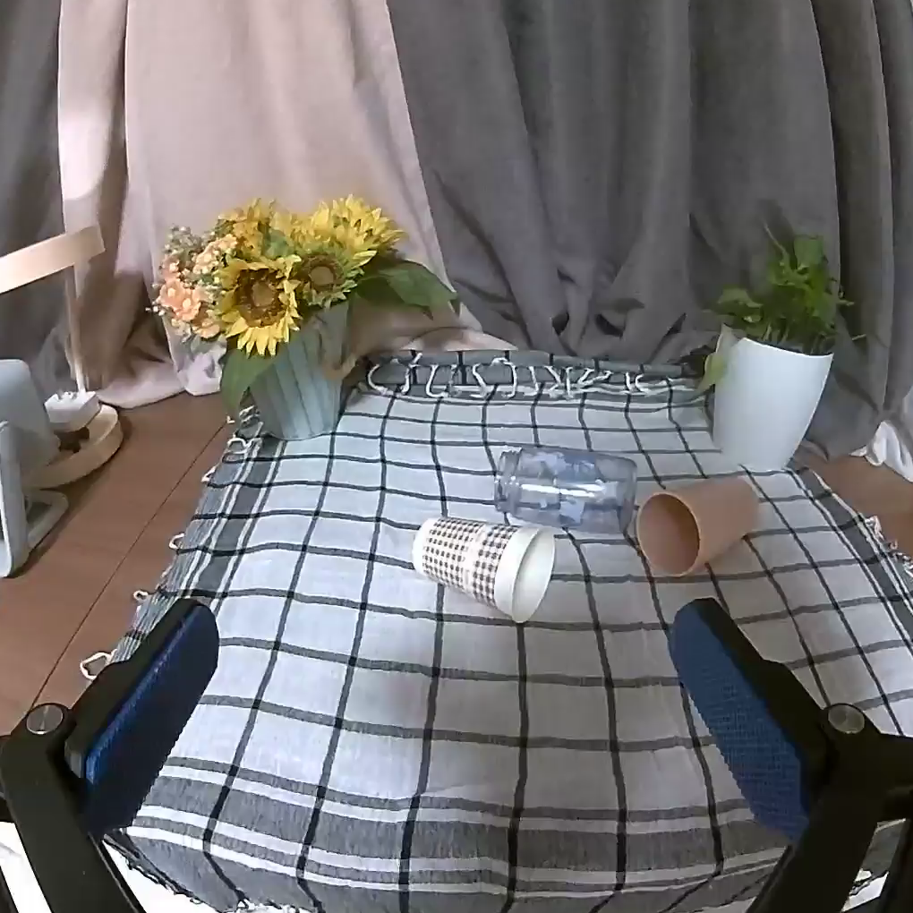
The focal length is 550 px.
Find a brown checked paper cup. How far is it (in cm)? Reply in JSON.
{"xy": [503, 565], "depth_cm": 37.5}
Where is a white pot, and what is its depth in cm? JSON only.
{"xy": [766, 395], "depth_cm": 52.5}
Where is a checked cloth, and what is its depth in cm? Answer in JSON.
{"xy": [398, 755], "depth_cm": 30.3}
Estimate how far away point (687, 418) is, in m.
0.679
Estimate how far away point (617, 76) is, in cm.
53.8
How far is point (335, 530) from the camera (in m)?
0.492
